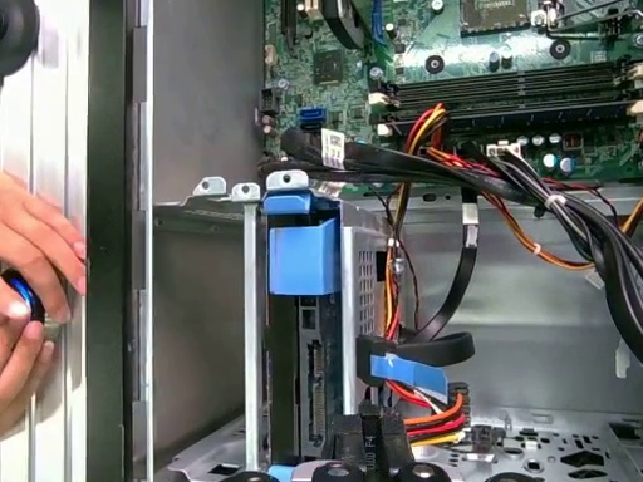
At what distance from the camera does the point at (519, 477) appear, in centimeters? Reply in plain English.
The point at (519, 477) is at a depth of 10.2 cm.

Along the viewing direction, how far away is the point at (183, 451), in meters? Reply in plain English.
Measured from the camera, the point at (183, 451) is 0.229 m away.

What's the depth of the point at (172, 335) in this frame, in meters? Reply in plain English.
From where the picture was taken, the point at (172, 335) is about 0.245 m away.

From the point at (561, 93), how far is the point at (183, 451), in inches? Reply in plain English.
The straight-line distance between the point at (561, 93) and the point at (183, 451) is 11.1 in.

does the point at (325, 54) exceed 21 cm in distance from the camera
Yep

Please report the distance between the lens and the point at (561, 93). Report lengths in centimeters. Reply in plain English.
The point at (561, 93) lies at roughly 28.8 cm from the camera.

